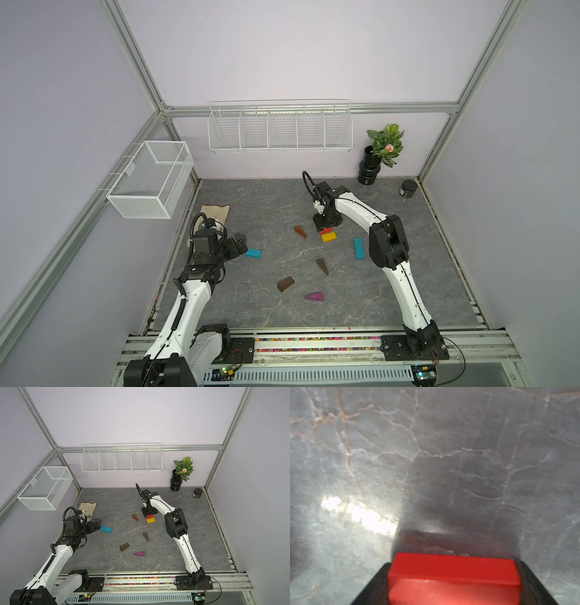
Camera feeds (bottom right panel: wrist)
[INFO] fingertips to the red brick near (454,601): 0.5in
